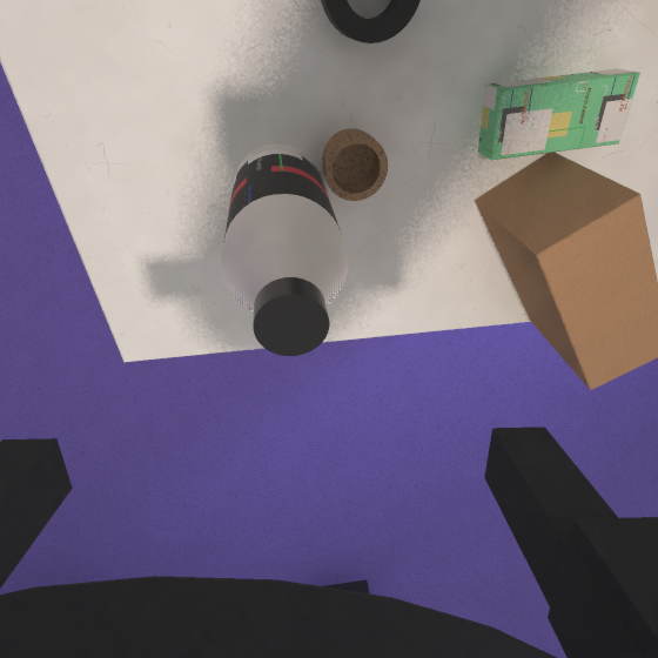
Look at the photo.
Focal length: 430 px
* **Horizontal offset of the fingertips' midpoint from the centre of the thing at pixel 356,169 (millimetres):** 56 mm
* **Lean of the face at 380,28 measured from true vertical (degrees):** 90 degrees
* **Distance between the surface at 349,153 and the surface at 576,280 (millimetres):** 163 mm
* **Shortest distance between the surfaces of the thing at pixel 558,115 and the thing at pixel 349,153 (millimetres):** 69 mm
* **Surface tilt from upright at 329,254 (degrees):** 29 degrees
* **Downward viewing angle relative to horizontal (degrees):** 53 degrees
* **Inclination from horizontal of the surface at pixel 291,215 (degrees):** 61 degrees
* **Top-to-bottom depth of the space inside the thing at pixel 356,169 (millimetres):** 18 mm
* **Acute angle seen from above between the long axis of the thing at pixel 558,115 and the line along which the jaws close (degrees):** 5 degrees
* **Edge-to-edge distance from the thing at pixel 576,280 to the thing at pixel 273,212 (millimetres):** 113 mm
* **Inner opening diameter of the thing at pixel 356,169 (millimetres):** 31 mm
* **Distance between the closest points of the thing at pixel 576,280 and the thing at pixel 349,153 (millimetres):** 79 mm
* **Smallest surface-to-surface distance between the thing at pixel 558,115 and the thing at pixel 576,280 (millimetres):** 6 mm
